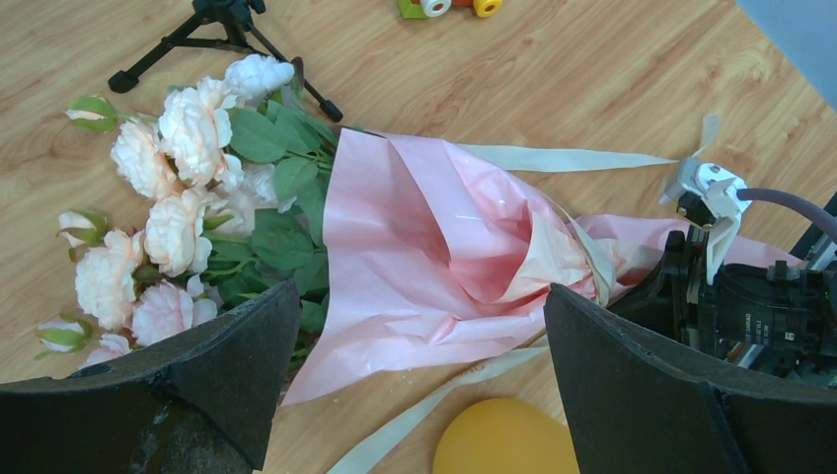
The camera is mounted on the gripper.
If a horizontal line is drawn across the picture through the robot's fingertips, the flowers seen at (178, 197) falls above it.
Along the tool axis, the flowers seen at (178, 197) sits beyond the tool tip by 14.2 centimeters.
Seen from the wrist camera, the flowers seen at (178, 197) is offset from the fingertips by 18.4 centimeters to the left.
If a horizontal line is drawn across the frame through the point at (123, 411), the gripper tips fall above it.
